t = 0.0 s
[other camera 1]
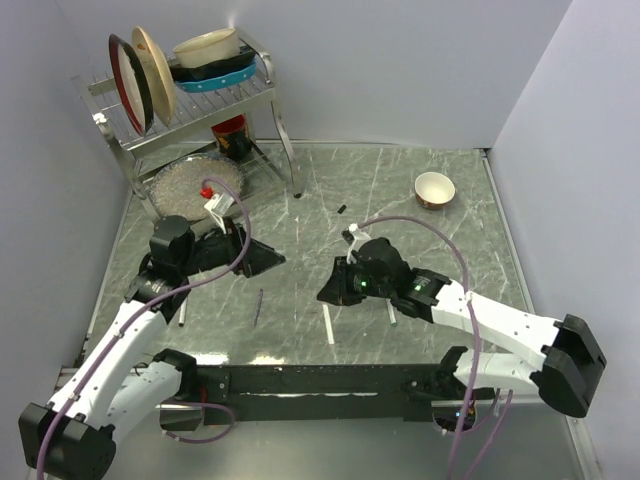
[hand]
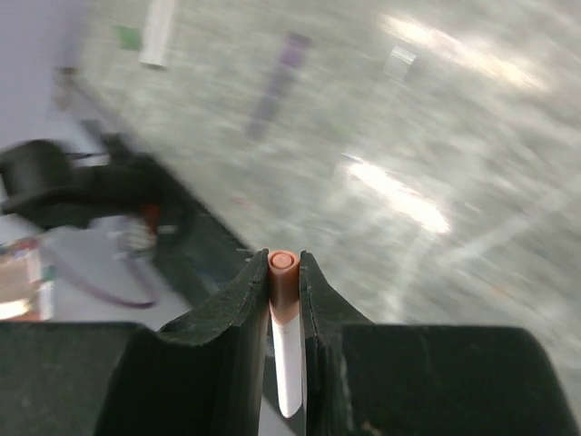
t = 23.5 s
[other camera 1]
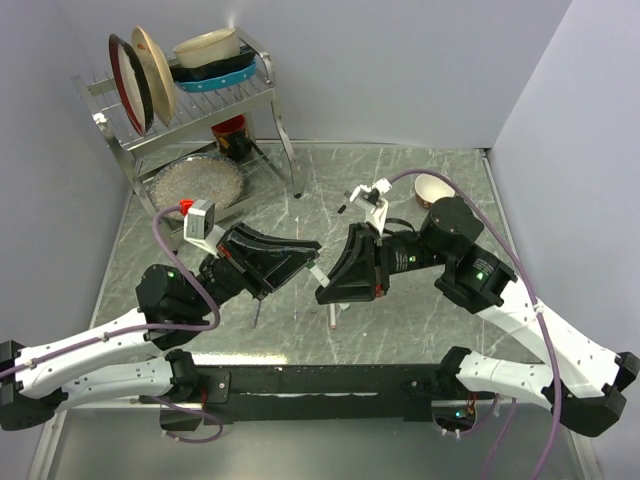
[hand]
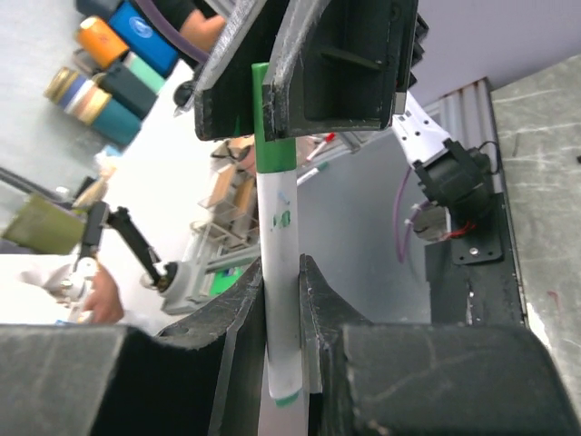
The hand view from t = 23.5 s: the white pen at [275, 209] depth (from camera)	10.7 cm
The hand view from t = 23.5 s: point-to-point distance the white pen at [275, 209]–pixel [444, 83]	73.1 cm
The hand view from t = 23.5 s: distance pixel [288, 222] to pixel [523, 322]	45.7 cm
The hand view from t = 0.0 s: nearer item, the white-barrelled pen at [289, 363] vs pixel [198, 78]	The white-barrelled pen at [289, 363]
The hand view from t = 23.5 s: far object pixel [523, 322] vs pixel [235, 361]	Pixel [523, 322]
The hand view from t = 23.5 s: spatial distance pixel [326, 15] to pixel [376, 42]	2.4 cm
